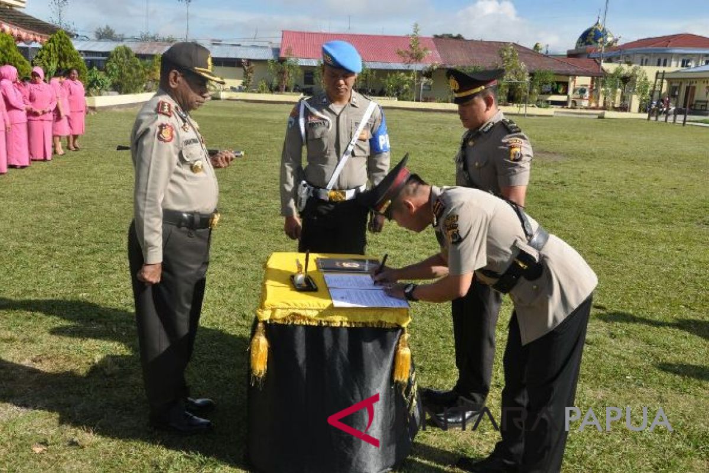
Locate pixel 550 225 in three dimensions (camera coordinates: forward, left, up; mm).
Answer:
(9070, -2837, 158)

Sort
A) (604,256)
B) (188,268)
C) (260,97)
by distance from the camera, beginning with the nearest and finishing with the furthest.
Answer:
(188,268) → (604,256) → (260,97)

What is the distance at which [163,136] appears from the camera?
3051mm

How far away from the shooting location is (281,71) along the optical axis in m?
53.1

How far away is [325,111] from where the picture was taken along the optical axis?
4035 millimetres

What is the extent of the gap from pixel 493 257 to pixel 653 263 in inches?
215

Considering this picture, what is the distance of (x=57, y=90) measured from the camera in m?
13.4

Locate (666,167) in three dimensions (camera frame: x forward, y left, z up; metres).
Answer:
(16.34, -8.12, 1.81)

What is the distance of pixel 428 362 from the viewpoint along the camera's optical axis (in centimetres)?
457

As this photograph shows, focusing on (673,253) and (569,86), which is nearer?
(673,253)

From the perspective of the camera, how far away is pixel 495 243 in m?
2.71

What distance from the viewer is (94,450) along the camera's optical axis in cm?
332

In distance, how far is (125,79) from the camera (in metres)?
36.3

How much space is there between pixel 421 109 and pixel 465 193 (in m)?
38.8

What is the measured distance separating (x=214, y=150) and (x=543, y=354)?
7.40ft

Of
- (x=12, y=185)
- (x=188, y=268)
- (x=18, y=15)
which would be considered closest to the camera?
(x=188, y=268)

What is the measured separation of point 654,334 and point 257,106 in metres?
33.0

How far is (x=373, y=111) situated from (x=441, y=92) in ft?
177

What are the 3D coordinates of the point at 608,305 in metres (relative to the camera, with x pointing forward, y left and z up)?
(5.90, -2.38, -0.65)

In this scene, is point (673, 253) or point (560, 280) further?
point (673, 253)

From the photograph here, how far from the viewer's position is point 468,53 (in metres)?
57.7

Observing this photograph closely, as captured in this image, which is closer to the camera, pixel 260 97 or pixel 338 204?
pixel 338 204

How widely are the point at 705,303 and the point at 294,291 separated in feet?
15.9
